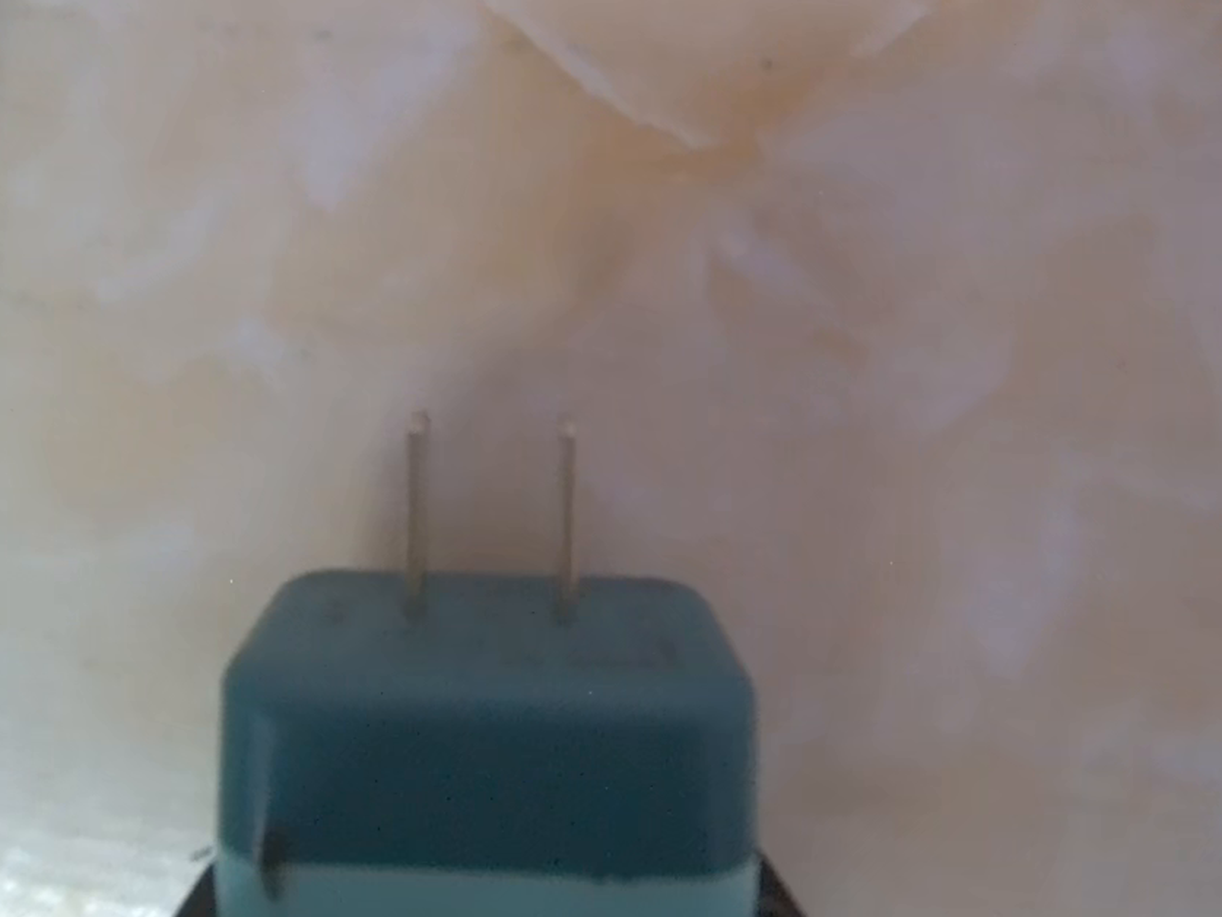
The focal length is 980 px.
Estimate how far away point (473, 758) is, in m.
0.072
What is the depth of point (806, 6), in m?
0.102
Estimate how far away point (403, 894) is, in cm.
7.2
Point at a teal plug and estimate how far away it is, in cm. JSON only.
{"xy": [486, 743], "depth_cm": 7.2}
